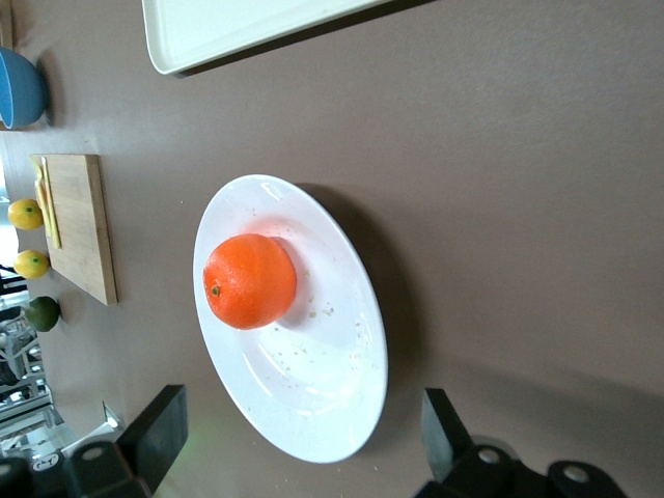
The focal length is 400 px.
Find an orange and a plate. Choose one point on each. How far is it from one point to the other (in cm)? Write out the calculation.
Orange: at (250, 279), depth ~ 28.4 cm
Plate: at (305, 376), depth ~ 33.1 cm
Difference across the image ~ 9.0 cm
Depth difference = 33.1 - 28.4 = 4.7 cm
Total distance = sqrt(difference across the image**2 + depth difference**2) = sqrt(9.0**2 + 4.7**2) = 10.2 cm
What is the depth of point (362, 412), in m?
0.26
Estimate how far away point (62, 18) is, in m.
0.59
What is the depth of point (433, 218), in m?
0.24
